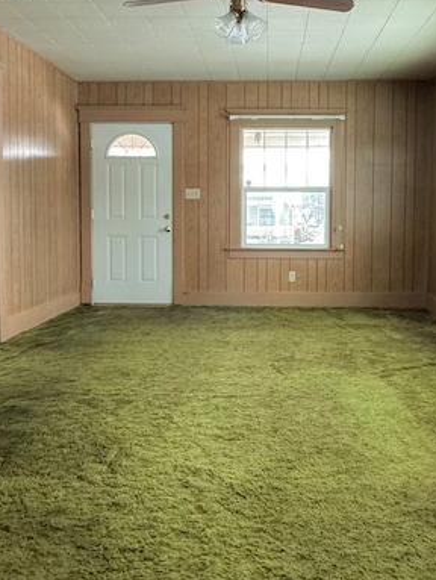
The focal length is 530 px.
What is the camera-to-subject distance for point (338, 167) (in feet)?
19.0

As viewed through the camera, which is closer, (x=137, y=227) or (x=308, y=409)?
(x=308, y=409)

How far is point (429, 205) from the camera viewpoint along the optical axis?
575cm

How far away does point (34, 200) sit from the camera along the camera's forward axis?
5.02 metres

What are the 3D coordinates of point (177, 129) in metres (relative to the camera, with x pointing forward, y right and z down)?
(5.86, -0.44, -1.84)

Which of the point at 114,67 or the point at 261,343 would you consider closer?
the point at 261,343

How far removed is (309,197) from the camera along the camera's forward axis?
19.6 feet

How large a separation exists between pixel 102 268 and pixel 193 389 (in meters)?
3.36

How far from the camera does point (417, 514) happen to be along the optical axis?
181 cm

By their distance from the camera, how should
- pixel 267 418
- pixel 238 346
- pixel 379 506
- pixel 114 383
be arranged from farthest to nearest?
pixel 238 346 → pixel 114 383 → pixel 267 418 → pixel 379 506

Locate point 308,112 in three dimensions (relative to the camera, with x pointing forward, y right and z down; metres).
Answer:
(5.74, 1.03, -2.02)

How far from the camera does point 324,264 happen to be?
236 inches

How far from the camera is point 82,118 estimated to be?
5905mm

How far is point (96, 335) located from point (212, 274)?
185cm

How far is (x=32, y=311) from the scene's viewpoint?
16.5 ft

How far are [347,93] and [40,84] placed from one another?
3.25 metres

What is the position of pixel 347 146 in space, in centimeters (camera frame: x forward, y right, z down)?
(577, 148, -165)

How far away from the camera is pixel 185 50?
469cm

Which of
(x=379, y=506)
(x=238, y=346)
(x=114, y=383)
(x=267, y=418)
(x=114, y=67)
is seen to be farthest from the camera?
(x=114, y=67)

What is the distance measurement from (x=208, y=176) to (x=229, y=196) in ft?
1.08

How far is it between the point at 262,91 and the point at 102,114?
1.83 m

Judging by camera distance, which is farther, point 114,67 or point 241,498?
point 114,67

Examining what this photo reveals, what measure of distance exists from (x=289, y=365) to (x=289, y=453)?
137 centimetres
